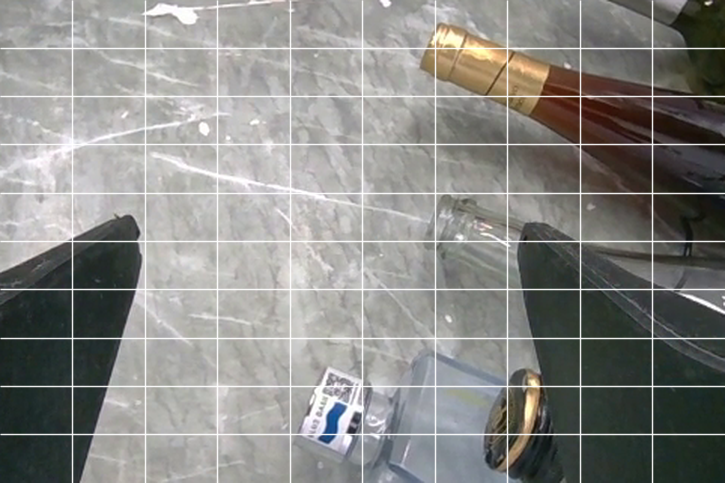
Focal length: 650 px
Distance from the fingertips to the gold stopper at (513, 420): 2.9 inches.
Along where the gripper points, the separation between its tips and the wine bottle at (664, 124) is 5.5 inches.
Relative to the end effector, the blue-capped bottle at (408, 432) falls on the right.
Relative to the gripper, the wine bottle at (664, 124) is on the right.
